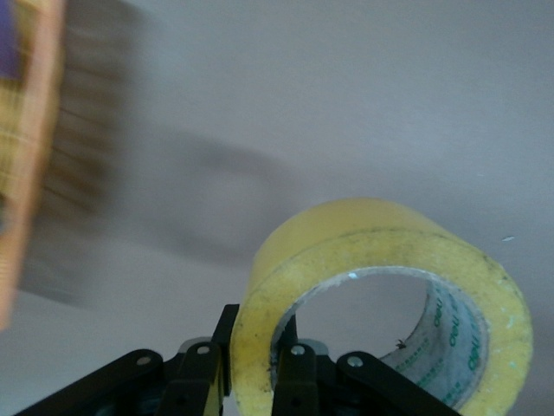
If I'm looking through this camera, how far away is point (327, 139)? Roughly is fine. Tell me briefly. Estimated at 31 cm.
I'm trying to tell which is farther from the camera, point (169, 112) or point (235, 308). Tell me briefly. Point (169, 112), by depth.
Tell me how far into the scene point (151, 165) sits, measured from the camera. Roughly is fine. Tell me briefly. I'd estimate 30 cm.
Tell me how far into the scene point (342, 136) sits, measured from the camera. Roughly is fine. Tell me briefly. Estimated at 31 cm.
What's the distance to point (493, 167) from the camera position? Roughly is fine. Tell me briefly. It's about 32 cm away.
